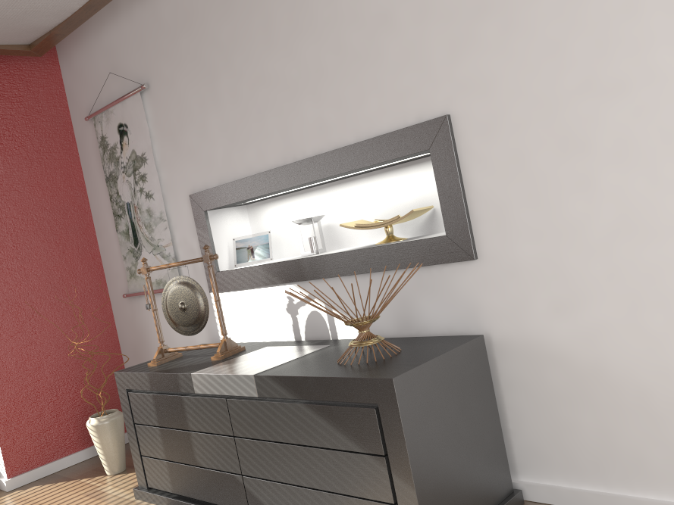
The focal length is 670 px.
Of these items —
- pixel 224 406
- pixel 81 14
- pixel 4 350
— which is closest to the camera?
pixel 224 406

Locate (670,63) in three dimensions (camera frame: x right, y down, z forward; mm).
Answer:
(903, -511, 1819)

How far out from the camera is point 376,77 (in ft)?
8.22

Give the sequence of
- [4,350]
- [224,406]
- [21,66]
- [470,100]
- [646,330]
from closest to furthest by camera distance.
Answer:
[646,330], [470,100], [224,406], [4,350], [21,66]

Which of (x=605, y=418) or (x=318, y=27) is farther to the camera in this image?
(x=318, y=27)

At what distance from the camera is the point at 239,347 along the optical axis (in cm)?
300

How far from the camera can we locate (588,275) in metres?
2.08

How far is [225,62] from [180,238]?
991 millimetres

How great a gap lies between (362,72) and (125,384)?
1.75 meters

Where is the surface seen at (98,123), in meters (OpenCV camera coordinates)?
(-1.39, -0.75, 3.92)

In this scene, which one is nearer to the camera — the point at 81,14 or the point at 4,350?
the point at 81,14

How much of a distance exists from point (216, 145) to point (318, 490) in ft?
5.62

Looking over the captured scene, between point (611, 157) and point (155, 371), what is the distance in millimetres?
2011

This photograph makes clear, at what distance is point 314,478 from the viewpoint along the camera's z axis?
7.42 feet

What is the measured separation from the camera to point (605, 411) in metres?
2.11

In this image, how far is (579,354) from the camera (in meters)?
2.14

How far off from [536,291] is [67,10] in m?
2.61

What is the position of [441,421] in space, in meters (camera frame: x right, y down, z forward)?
(0.32, 0.52, 2.08)

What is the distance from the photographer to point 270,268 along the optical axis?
3080 mm

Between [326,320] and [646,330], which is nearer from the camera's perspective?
[646,330]

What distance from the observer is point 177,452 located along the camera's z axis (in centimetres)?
286

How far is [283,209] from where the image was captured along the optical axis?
3353mm

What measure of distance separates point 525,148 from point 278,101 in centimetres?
117
